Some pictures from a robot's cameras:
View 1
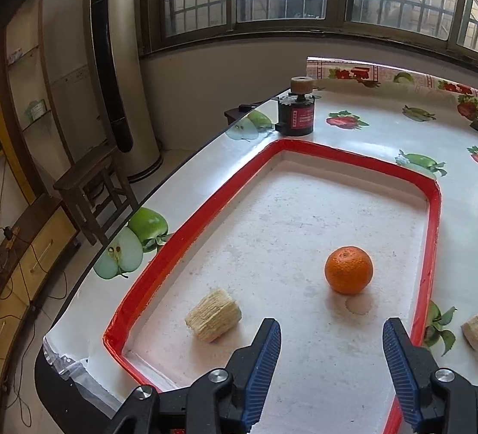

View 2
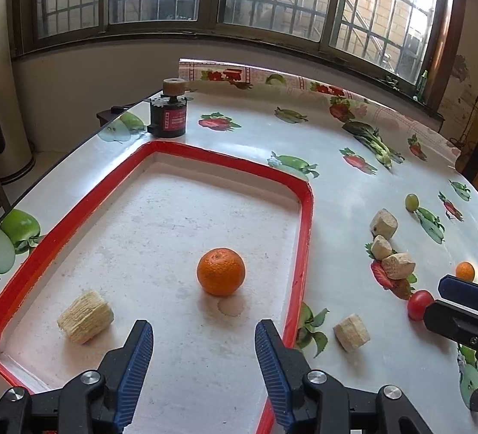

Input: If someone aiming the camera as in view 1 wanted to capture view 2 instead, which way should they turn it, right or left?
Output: right
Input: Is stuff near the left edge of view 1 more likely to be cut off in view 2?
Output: yes
